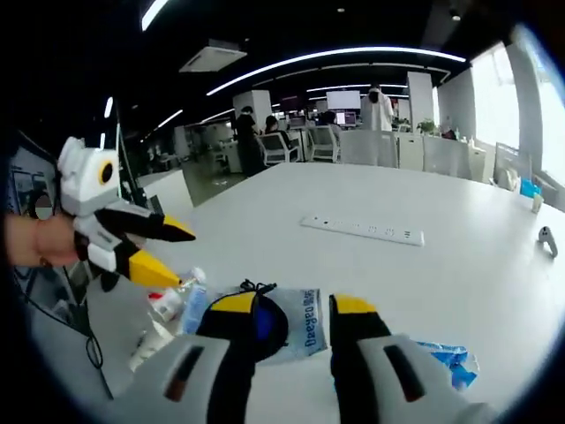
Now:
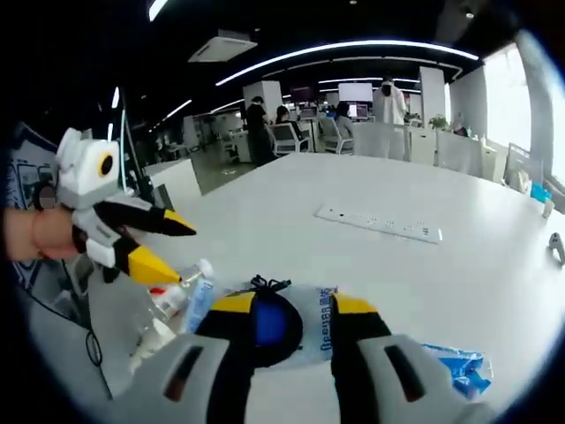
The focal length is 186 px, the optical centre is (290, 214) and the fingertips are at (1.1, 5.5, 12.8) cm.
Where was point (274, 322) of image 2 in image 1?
[263, 322]
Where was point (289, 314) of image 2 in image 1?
[275, 314]
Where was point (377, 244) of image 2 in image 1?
[360, 248]
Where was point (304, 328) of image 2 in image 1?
[289, 326]
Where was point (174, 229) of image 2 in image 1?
[173, 235]
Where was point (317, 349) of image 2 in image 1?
[302, 345]
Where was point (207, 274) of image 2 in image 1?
[201, 280]
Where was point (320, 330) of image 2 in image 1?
[304, 328]
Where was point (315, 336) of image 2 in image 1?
[300, 334]
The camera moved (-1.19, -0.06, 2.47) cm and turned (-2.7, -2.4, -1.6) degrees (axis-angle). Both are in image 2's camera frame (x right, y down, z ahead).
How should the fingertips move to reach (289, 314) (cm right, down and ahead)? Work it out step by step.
Match in image 1: (275, 314)
Lens distortion: too large to triangulate
Depth by eye ≈ 20.2 cm
Right of the camera ≈ -0.2 cm
Down from the camera ≈ 12.0 cm
From the fingertips = (right, down, depth) - fingertips = (-0.2, 12.0, 20.2) - (1.1, 5.5, 12.8) = (-1.3, 6.5, 7.4) cm
Between the fingers? no
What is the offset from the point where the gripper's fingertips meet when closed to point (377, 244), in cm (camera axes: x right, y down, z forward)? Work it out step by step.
Match in image 1: (360, 248)
Lens distortion: small
Without the rotation = (360, 248) rotated by (2.7, 2.4, 1.6) degrees = (368, 242)
Shift in x = 368 - 377 = -9 px, too small to triangulate
Depth by eye ≈ 31.8 cm
Right of the camera ≈ 16.3 cm
Down from the camera ≈ 5.5 cm
From the fingertips = (right, down, depth) - fingertips = (16.3, 5.5, 31.8) - (1.1, 5.5, 12.8) = (15.2, 0.0, 19.0) cm
Between the fingers? no
